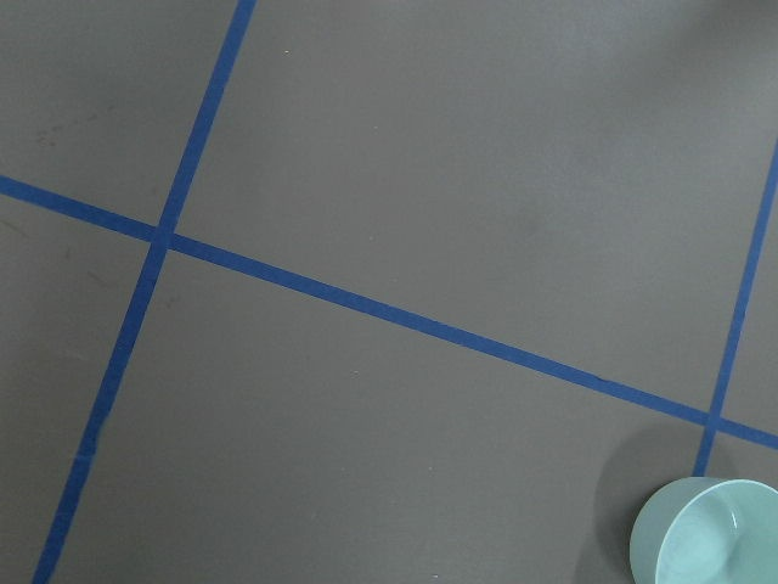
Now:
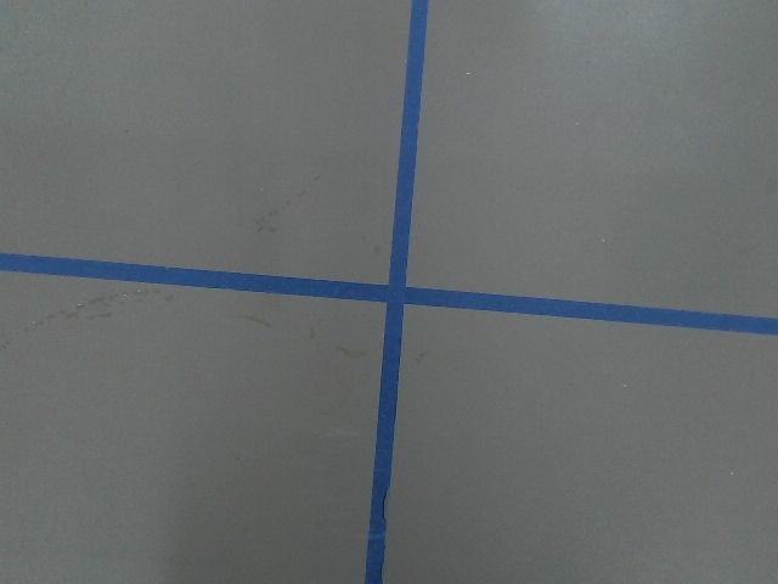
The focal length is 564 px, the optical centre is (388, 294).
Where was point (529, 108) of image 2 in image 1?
[334, 101]
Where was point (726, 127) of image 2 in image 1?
[505, 168]
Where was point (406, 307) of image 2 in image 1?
[169, 252]
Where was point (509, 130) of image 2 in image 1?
[311, 116]
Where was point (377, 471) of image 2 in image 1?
[100, 398]
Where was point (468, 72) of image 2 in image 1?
[286, 51]
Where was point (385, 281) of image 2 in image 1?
[155, 223]
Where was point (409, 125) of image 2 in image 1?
[216, 83]
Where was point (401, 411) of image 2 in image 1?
[138, 348]
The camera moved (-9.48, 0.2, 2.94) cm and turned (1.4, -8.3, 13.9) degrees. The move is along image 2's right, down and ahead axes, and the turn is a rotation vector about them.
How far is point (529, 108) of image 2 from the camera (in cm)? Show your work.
Same point in image 1: (334, 101)
Lens distortion: small
Without the rotation = (334, 101) rotated by (-1.4, 8.3, -13.9) degrees = (373, 126)
Shift in x = 373 - 529 = -156 px
Pixels from centre = 373 - 388 = -15 px
Depth = (focal length * move right - pixels from centre * move ahead) / shift = (564 * (-9.48) - (-15) * 2.94) / (-156) = (-5346.72 - (-44.1)) / (-156) = -5302.62 / (-156) = 34.0 cm
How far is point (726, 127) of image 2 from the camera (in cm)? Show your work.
Same point in image 1: (505, 168)
Lens distortion: small
Without the rotation = (505, 168) rotated by (-1.4, 8.3, -13.9) degrees = (558, 143)
Shift in x = 558 - 726 = -168 px
Pixels from centre = 558 - 388 = 170 px
Depth = (focal length * move right - pixels from centre * move ahead) / shift = (564 * (-9.48) - 170 * 2.94) / (-168) = (-5346.72 - 499.8) / (-168) = -5846.52 / (-168) = 34.8 cm
